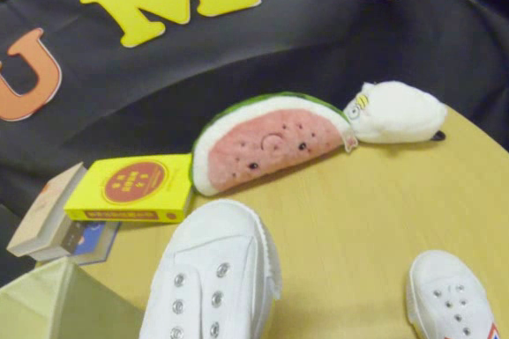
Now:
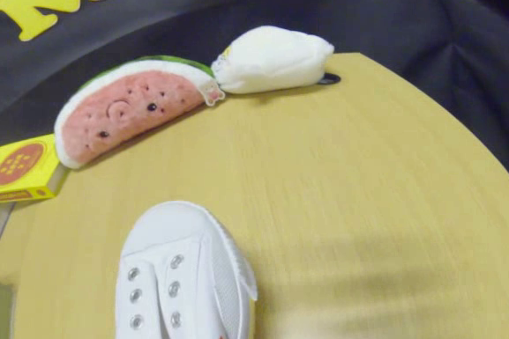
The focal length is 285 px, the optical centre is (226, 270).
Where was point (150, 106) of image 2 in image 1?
[301, 145]
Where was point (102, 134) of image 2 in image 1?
[252, 165]
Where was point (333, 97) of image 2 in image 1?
[448, 155]
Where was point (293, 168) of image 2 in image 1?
[439, 219]
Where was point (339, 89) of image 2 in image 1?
[450, 148]
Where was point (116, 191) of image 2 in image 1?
[277, 224]
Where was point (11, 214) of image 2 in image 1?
[118, 234]
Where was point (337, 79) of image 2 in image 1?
[443, 136]
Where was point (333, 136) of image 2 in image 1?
[455, 192]
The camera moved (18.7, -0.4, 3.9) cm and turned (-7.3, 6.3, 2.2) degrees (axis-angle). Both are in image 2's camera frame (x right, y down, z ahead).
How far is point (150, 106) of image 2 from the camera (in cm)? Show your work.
Same point in image 1: (301, 145)
Lens distortion: too large to triangulate
Estimated depth ≈ 35.5 cm
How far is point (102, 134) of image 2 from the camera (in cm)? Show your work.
Same point in image 1: (252, 165)
Lens distortion: too large to triangulate
Estimated depth ≈ 37.2 cm
